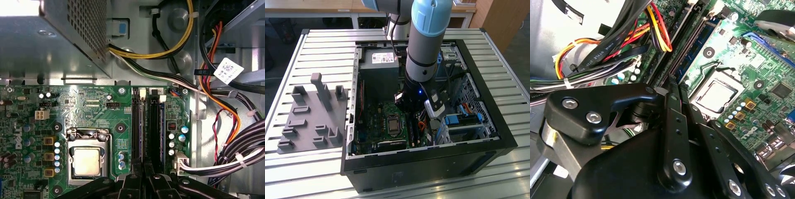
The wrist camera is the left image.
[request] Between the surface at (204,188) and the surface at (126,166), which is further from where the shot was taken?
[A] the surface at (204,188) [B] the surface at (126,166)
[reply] [B]
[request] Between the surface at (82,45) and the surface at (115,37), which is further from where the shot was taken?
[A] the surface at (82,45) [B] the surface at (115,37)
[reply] [B]
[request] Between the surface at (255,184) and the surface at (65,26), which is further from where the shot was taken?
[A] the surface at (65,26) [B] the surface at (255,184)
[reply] [B]
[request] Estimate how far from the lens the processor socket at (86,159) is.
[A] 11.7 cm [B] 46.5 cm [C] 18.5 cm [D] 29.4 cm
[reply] [C]
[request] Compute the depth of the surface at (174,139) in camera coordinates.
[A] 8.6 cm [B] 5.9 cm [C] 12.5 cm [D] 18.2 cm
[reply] [D]
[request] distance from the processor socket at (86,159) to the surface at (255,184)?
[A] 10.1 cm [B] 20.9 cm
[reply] [B]
